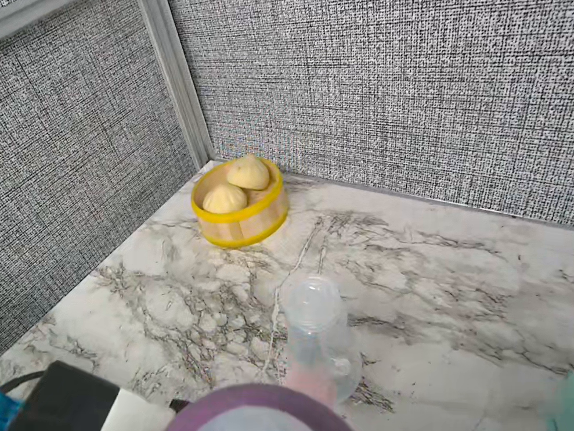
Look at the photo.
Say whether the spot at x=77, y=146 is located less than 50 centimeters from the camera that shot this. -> No.
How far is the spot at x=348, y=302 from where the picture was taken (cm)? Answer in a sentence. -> I'd say 54 centimeters.
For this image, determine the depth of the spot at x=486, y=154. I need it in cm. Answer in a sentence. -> Its depth is about 60 centimeters.
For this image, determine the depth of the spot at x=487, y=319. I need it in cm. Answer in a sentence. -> I'd estimate 50 centimeters.
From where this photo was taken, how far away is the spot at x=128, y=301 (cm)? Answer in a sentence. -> It's about 61 centimeters away.
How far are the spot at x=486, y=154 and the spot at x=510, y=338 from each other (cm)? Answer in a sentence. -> It's about 24 centimeters.
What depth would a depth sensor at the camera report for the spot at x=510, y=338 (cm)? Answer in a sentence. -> The camera is 48 centimeters from the spot at x=510, y=338.
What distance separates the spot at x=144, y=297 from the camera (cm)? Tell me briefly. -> Looks like 61 centimeters.
